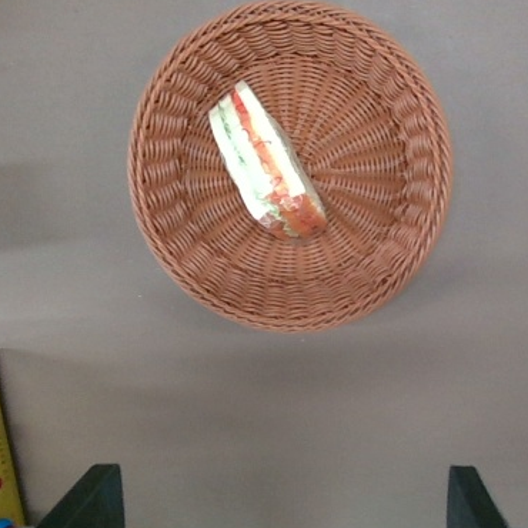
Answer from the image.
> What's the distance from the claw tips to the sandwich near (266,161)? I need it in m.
About 0.329 m.
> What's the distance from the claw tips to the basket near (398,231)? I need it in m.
About 0.399 m.
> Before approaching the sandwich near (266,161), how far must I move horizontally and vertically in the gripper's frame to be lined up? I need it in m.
0.038 m to the left and 0.113 m up.
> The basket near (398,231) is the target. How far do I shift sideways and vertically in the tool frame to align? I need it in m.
0.080 m to the right and 0.052 m up.
